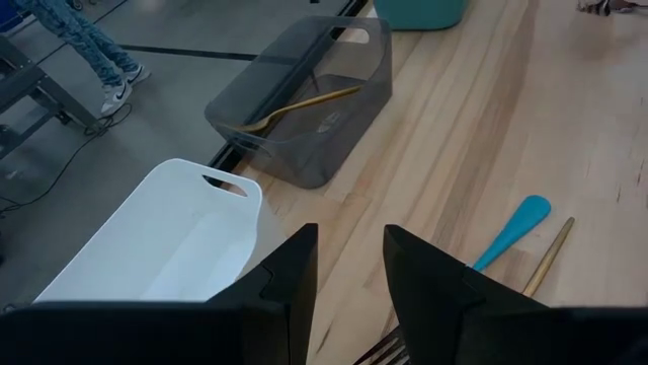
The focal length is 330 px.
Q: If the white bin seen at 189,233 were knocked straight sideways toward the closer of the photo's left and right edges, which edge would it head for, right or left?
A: left
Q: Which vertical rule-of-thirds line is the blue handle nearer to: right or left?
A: right
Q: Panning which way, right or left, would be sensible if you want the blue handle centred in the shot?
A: right
